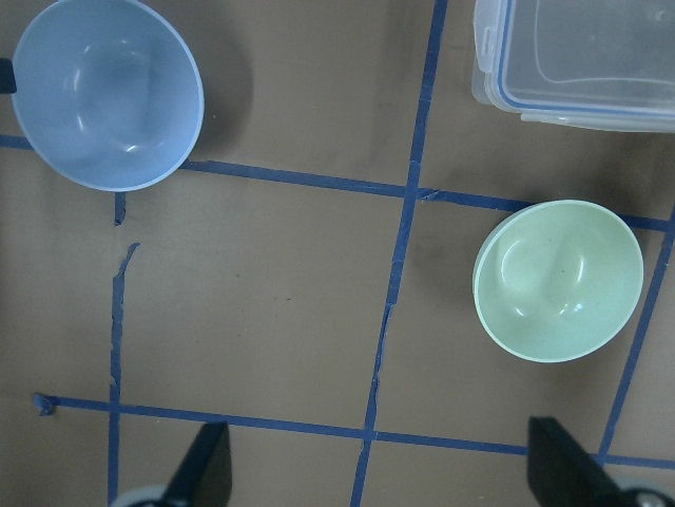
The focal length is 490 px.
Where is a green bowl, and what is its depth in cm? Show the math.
Location: (559, 269)
Edges: (557, 201), (557, 361)
Size in the image = 361 − 201 = 160 px
Physical size ≈ 13.3 cm
Depth = focal length × physical size ÷ size in the image = 490 × 13.3 ÷ 160 = 40.7 cm
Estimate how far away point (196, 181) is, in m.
0.421
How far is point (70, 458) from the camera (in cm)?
48.6
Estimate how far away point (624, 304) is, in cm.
40.0
